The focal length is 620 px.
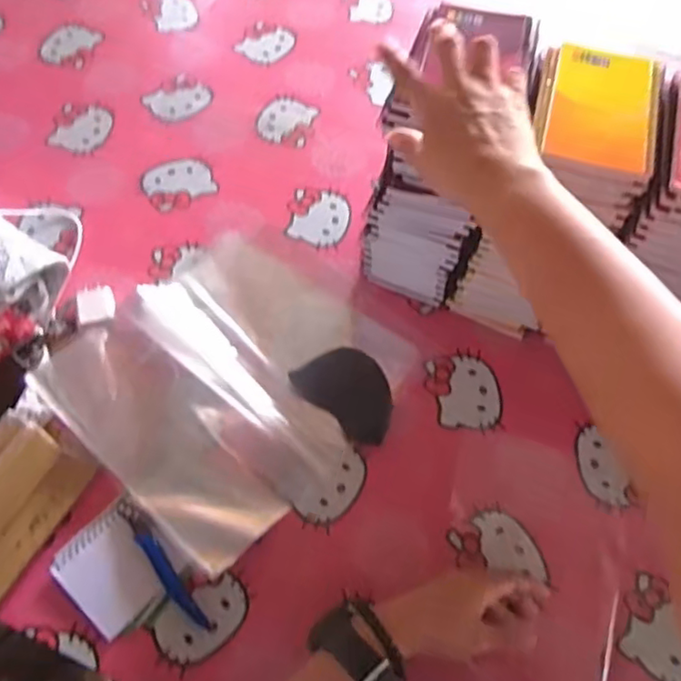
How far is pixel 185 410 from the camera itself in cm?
58.5

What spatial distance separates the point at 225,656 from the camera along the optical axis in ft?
1.652

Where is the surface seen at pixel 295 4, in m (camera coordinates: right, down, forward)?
(-0.065, -0.483, 0.886)

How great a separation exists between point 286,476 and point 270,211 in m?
0.310

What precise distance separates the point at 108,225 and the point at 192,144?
0.152 meters

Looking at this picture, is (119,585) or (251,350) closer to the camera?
(119,585)

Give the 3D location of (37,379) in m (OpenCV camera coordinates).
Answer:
(-0.275, 0.036, 0.558)

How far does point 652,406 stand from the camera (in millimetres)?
297

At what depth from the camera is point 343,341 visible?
0.627 m

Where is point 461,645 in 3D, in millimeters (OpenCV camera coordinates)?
(86, 217, 439)

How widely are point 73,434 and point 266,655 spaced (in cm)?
25.7

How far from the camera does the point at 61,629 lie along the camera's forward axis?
504 mm

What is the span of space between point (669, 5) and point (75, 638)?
3.633ft

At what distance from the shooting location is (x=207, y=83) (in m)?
0.806

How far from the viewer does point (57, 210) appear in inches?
27.33

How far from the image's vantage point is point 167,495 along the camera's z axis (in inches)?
21.67

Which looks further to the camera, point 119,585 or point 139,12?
point 139,12

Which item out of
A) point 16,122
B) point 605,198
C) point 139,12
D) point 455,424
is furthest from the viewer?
point 139,12

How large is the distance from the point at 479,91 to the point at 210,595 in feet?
1.456

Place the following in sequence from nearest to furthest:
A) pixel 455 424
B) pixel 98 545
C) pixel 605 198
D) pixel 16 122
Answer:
1. pixel 605 198
2. pixel 98 545
3. pixel 455 424
4. pixel 16 122

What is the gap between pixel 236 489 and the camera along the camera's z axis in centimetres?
55.9

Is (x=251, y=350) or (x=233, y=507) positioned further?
(x=251, y=350)

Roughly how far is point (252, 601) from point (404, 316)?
0.314m
